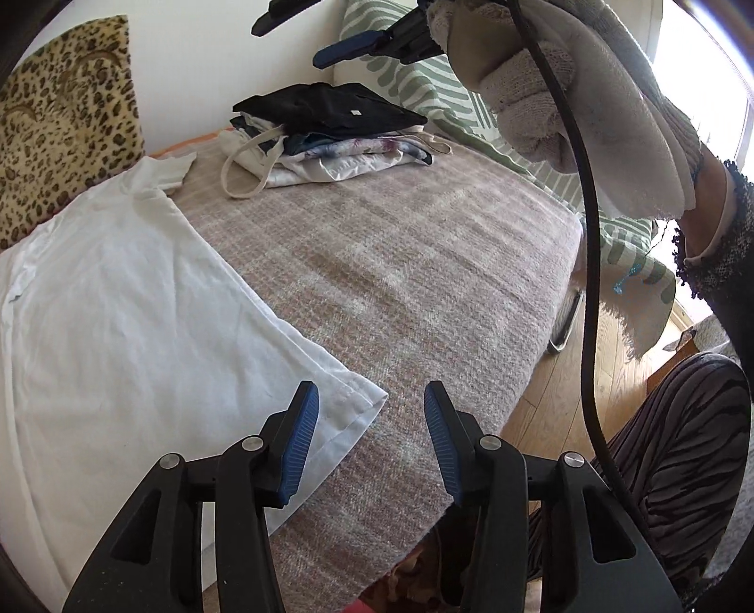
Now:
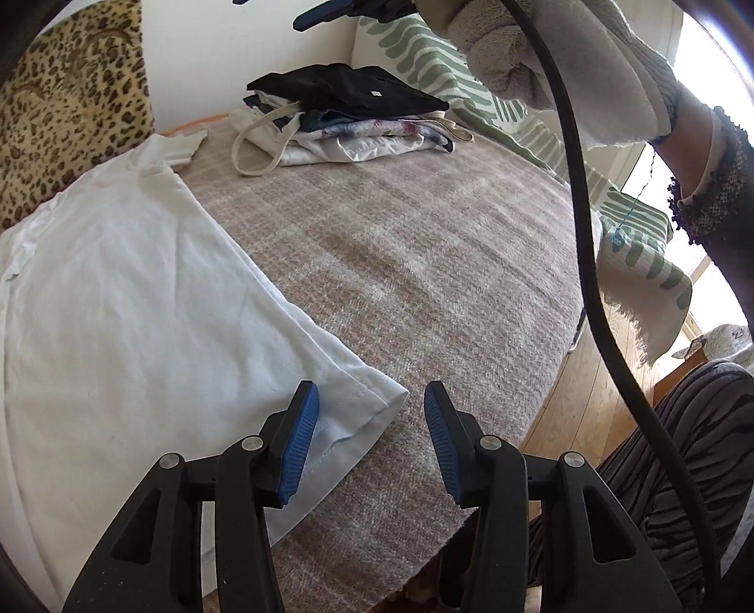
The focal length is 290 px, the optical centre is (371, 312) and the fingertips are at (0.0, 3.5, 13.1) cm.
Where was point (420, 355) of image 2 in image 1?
[398, 361]
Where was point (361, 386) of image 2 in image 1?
[348, 388]
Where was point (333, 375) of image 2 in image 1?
[322, 379]
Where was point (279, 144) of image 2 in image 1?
[265, 167]
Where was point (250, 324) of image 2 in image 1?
[246, 338]
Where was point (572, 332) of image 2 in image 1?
[546, 333]
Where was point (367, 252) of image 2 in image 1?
[348, 270]
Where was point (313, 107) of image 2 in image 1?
[295, 131]
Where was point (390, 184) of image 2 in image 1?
[370, 202]
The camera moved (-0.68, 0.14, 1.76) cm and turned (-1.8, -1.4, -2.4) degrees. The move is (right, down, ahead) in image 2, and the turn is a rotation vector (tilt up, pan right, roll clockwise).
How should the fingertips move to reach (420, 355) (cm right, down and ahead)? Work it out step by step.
In image 1: (398, 361)
Lens distortion: small
Without the rotation = (398, 361) rotated by (1.8, 1.4, 2.4) degrees = (403, 353)
Parallax in x = 403 − 420 = -17 px
Pixels from centre = 403 − 371 = 32 px
Depth = (focal length × move right − pixels from centre × move ahead) / parallax = (290 × (-0.68) − 32 × 1.76) / (-17) = (-197.2 − 56.32) / (-17) = -253.52 / (-17) = 14.9 cm
Right of the camera = (x − centre x) × depth / focal length = (420 − 371) × 14.9 / 290 = 2.5 cm
Down from the camera = (y − centre y) × depth / focal length = (355 − 312) × 14.9 / 290 = 2.2 cm
Offset = (right, down, depth) − fingertips = (2.5, 2.2, 14.9) − (0.0, 3.5, 13.1) = (2.5, -1.3, 1.8) cm
Would closing now pinch that exact spot? no
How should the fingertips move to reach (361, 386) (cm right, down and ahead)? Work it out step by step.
In image 1: (348, 388)
Lens distortion: small
Without the rotation = (348, 388) rotated by (1.8, 1.4, 2.4) degrees = (352, 377)
Parallax in x = 352 − 361 = -9 px, too small to triangulate
Depth by eye ≈ 12.3 cm
Right of the camera = (x − centre x) × depth / focal length = (361 − 371) × 12.3 / 290 = -0.4 cm
Down from the camera = (y − centre y) × depth / focal length = (386 − 312) × 12.3 / 290 = 3.1 cm
Offset = (right, down, depth) − fingertips = (-0.4, 3.1, 12.3) − (0.0, 3.5, 13.1) = (-0.4, -0.4, -0.8) cm
Would closing now pinch that exact spot? yes
